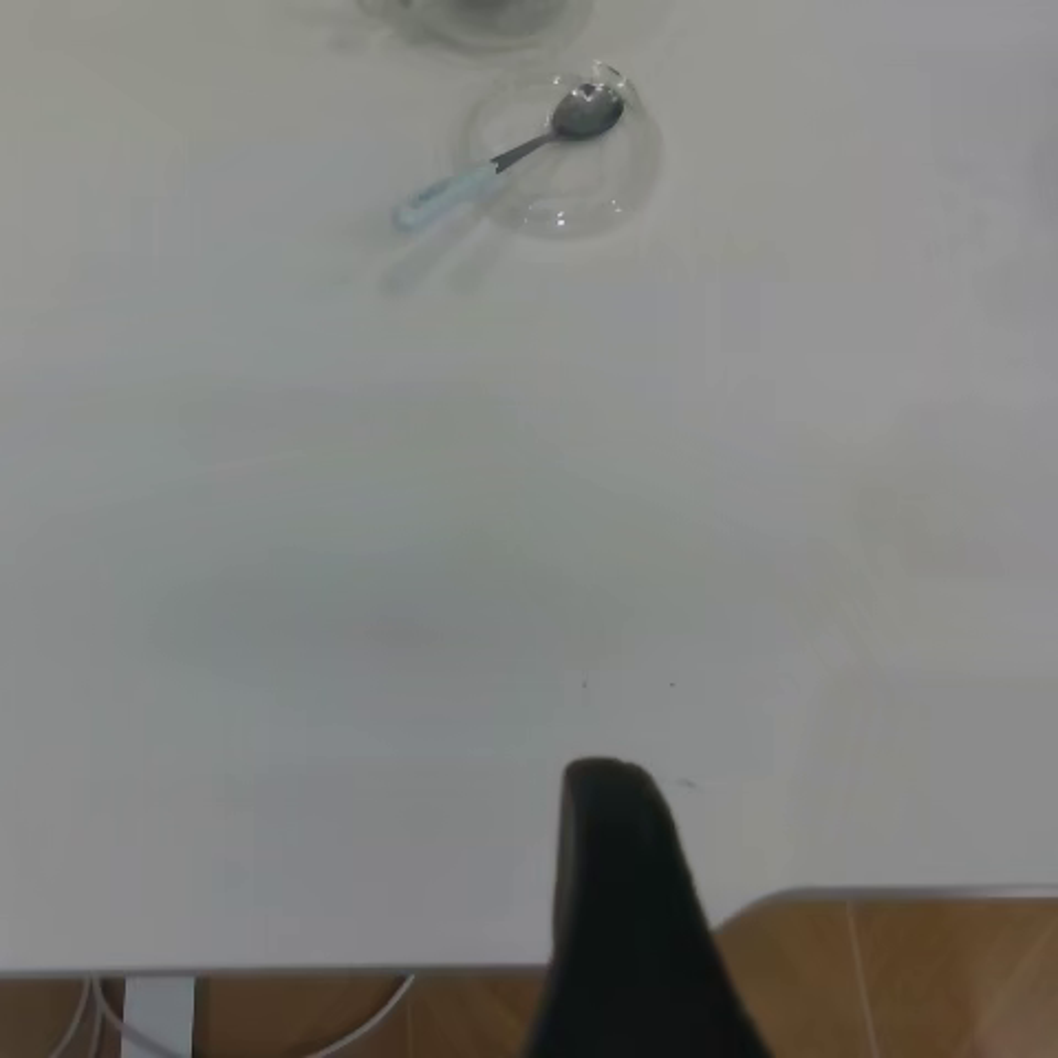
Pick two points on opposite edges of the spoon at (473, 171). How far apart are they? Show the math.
Real span ~ 11.7 cm
Edges: (394, 213), (618, 95)
Apparent span = sqrt((618 - 394)**2 + (213 - 95)**2) = 253 px
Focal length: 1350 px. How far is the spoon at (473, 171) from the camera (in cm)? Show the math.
Distance = focal length * real span / apparent span = 1350 * 11.7 / 253 = 62.4 cm
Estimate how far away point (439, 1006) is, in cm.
110.7
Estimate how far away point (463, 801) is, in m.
0.46
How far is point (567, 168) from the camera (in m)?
0.58
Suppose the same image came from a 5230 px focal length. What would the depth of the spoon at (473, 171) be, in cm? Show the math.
Distance = focal length * real span / apparent span = 5230 * 11.7 / 253 = 241.9 cm
